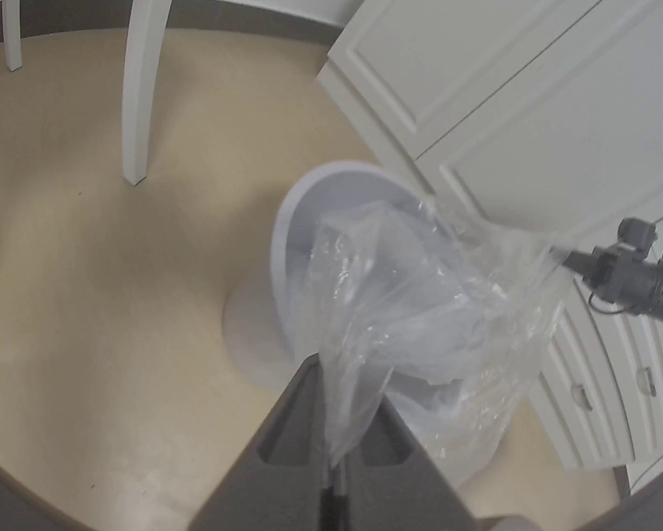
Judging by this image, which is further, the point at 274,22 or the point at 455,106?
the point at 274,22

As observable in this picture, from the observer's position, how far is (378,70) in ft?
1.874

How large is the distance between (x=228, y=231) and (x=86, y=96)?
14.15 inches

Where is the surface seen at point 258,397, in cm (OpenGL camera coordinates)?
(-9.6, -17.8, -35.5)

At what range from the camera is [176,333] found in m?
0.325

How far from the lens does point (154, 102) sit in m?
0.397

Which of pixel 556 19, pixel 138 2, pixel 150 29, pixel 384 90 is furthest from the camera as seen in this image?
pixel 384 90

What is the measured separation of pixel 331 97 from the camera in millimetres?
710

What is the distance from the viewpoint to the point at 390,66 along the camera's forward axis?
1.799ft

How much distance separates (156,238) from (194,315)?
0.390 ft

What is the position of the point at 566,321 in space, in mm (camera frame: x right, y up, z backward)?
(552, -155, -542)

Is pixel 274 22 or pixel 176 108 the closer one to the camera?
pixel 176 108

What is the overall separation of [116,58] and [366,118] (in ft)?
2.015

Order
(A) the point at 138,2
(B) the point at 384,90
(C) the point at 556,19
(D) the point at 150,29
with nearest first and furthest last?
(A) the point at 138,2, (D) the point at 150,29, (C) the point at 556,19, (B) the point at 384,90

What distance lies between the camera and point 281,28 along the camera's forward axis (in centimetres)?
65.5

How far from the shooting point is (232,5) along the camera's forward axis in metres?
0.495

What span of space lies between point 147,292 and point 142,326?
0.145 ft

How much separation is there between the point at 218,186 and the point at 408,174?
1.524 ft

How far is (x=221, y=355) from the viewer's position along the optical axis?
34.7cm

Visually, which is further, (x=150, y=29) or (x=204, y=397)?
(x=204, y=397)

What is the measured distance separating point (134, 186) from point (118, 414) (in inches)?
11.93

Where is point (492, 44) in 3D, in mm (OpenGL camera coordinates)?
(327, 421, -391)

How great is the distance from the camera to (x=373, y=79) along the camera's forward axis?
1.944 feet
